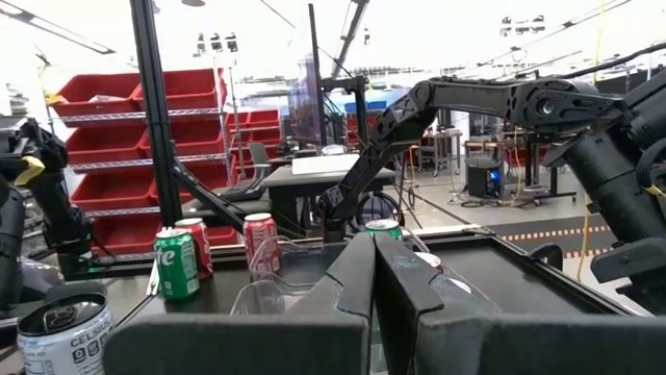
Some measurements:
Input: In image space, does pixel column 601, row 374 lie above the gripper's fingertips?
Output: No.
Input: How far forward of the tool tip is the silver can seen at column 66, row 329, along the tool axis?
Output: About 3.9 inches along the axis.
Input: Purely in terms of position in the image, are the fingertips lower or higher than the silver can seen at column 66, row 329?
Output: In the image, the fingertips appear higher than the silver can seen at column 66, row 329.
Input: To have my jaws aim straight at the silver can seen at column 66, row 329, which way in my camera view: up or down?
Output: Down, toward the silver can seen at column 66, row 329.
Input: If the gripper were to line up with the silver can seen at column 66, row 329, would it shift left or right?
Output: Confirmed: left.
